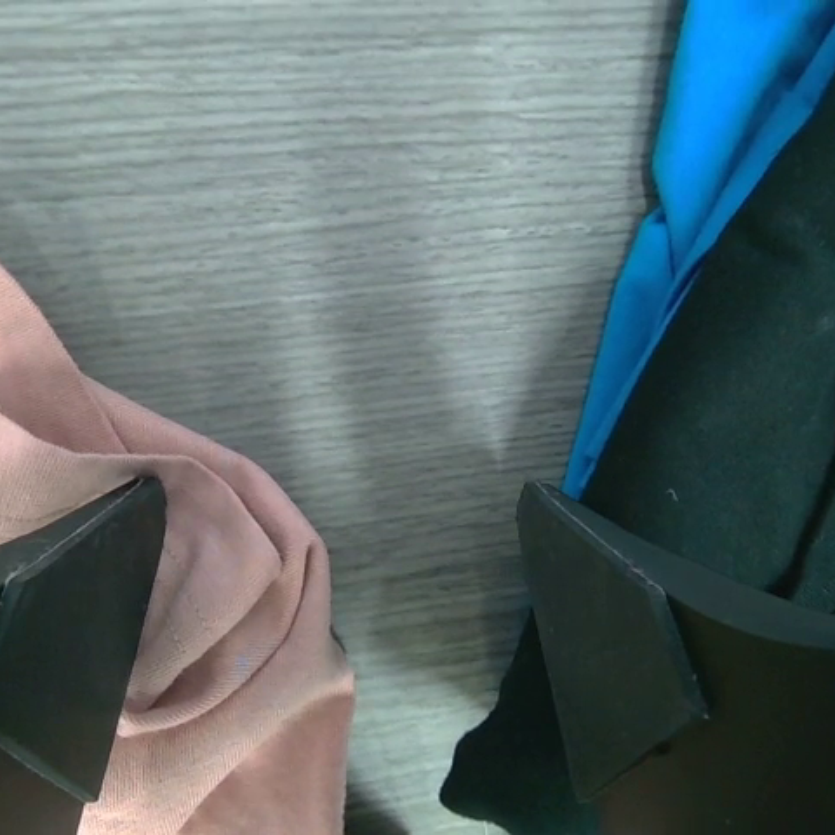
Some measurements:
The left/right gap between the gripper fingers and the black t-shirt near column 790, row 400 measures 9 cm to the right.
